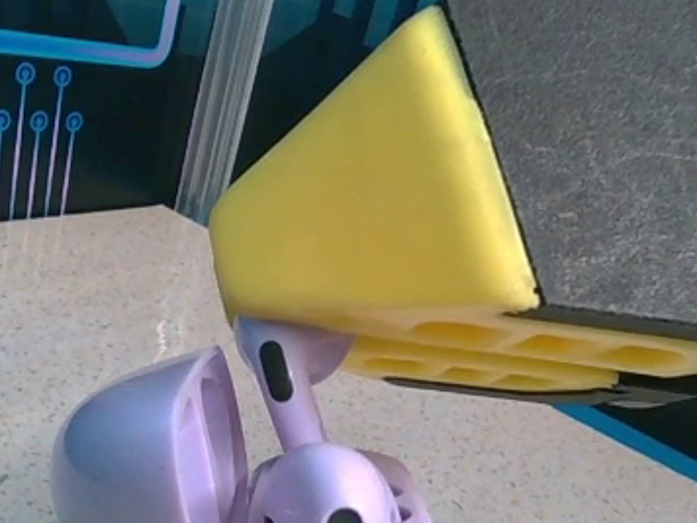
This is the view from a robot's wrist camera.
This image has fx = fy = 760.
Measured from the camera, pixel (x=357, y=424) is 51 cm away.
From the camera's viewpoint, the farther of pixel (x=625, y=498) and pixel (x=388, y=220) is pixel (x=625, y=498).
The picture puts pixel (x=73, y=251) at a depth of 64 cm.
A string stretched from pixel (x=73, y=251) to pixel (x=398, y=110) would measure 60 cm.
